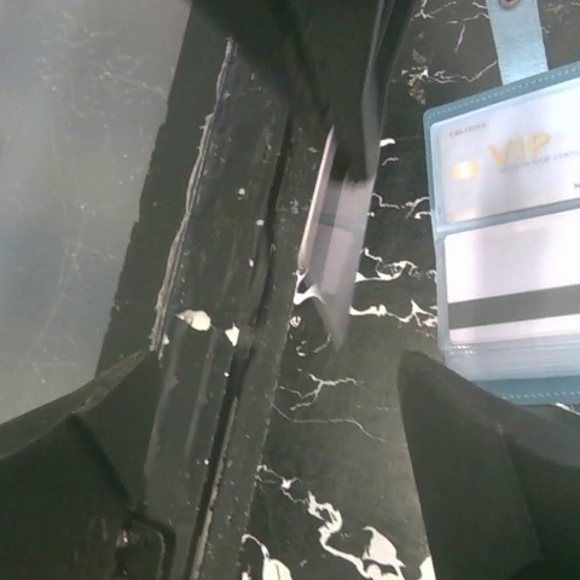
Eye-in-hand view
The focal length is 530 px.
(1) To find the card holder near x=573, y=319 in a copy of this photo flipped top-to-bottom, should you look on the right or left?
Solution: right
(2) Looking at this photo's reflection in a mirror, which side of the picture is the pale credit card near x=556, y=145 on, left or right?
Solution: left
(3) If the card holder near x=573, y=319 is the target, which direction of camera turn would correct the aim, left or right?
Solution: right
